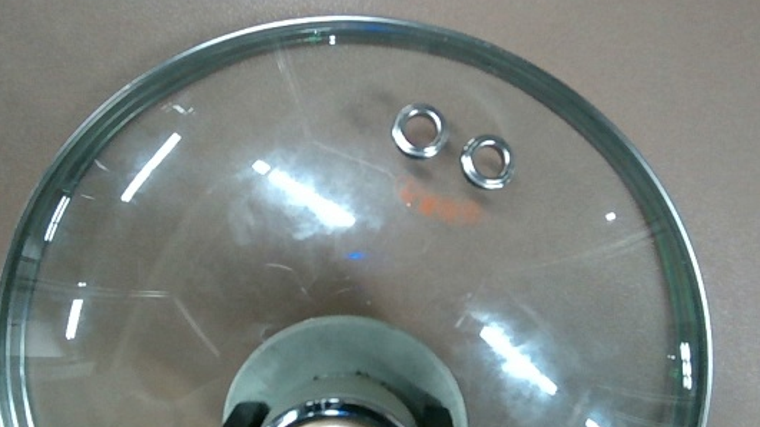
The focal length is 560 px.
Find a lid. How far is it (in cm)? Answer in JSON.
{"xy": [395, 174], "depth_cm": 17.7}
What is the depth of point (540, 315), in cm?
18.5
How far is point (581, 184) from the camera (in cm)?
18.0
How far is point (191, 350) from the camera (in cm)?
18.7
